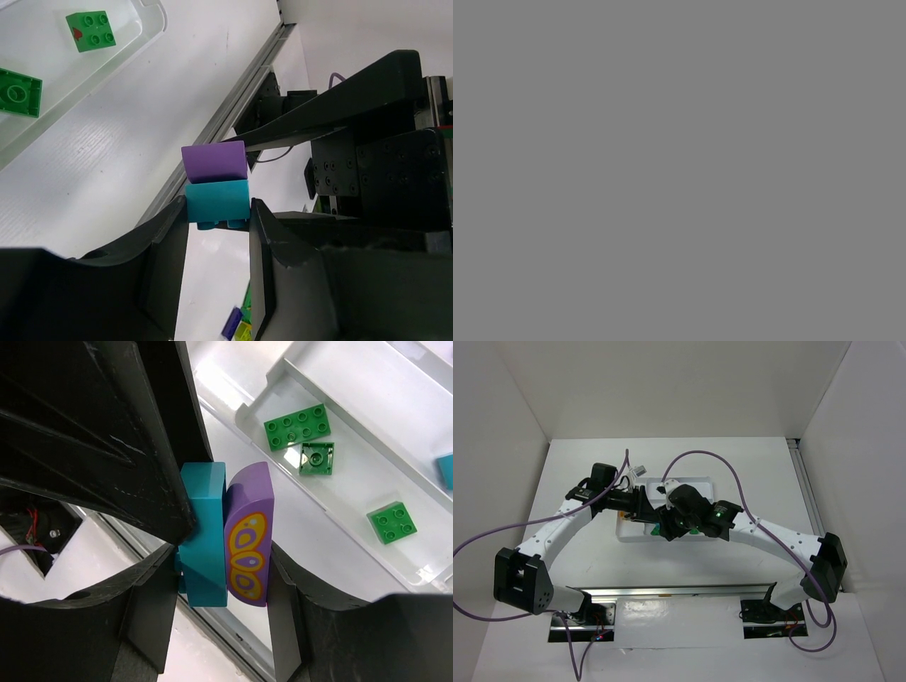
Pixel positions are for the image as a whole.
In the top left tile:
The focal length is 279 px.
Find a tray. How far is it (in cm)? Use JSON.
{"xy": [152, 14], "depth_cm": 31.0}
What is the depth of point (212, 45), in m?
0.445
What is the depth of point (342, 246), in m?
0.135
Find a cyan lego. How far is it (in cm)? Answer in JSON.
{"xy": [217, 201], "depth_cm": 13.9}
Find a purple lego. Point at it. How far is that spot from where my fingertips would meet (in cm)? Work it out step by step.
Where the fingertips would meet: at (215, 204), depth ≈ 14.9 cm
Purple lego: at (214, 161), depth ≈ 14.3 cm
Forward = object depth - fingertip depth = 14.3 - 14.9 = -0.6 cm
Right of the fingertips ≈ 0.0 cm
Down from the fingertips ≈ -2.2 cm
Distance = √(forward² + right² + down²) = √((-0.6)² + 0.0² + (-2.2)²) = 2.3 cm
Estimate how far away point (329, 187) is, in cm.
18.4
